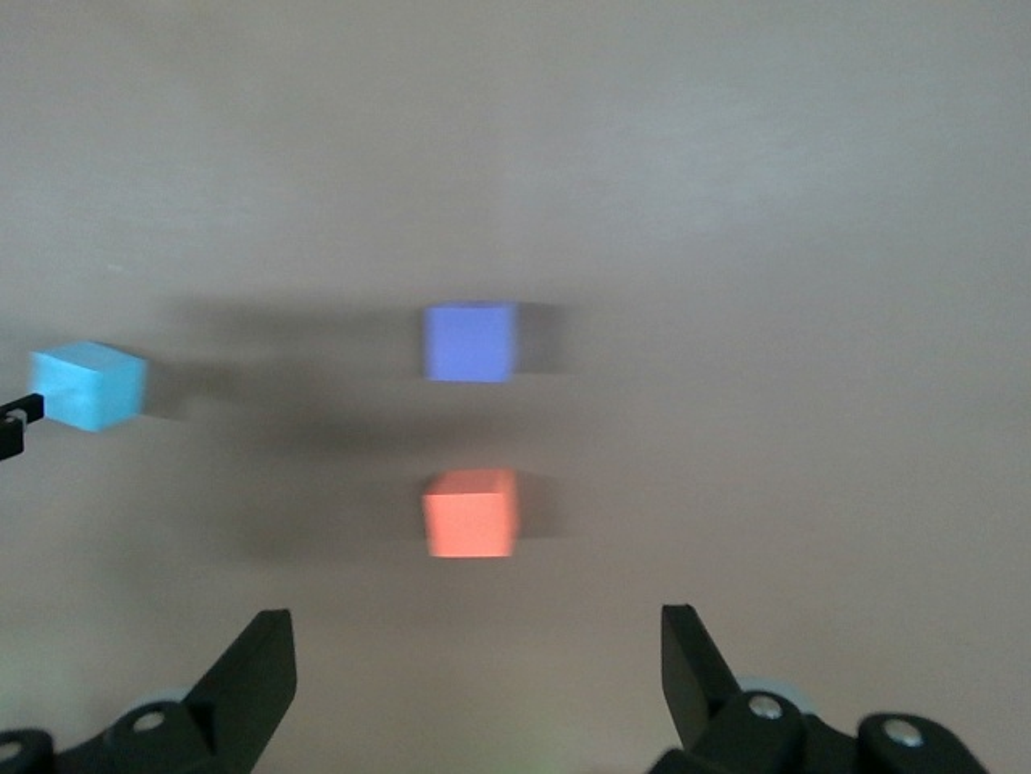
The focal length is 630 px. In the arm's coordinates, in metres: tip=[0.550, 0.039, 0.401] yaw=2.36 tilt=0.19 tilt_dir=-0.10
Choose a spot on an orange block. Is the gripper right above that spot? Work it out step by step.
Orange block: pixel (471, 513)
Spot straight below the gripper: (571, 349)
Offset right in the picture ~ -0.082 m
Offset up in the picture ~ -0.133 m
Picture right, in the arm's axes = (cos(yaw), sin(yaw)) = (cos(2.36), sin(2.36)) = (-0.710, 0.704)
Picture up, in the arm's axes = (-sin(yaw), cos(yaw)) = (-0.704, -0.710)
Move = offset right * picture right + offset up * picture up = -0.082 * (-0.710, 0.704) + (-0.133) * (-0.704, -0.710) = (0.152, 0.037) m
New position = tip + move = (0.550, 0.039) + (0.152, 0.037) = (0.702, 0.076) m
Length of the move = sqrt(0.152**2 + 0.037**2) = 0.156 m
Lined up (within 0.02 m)? 0.156 >= 0.02, so no
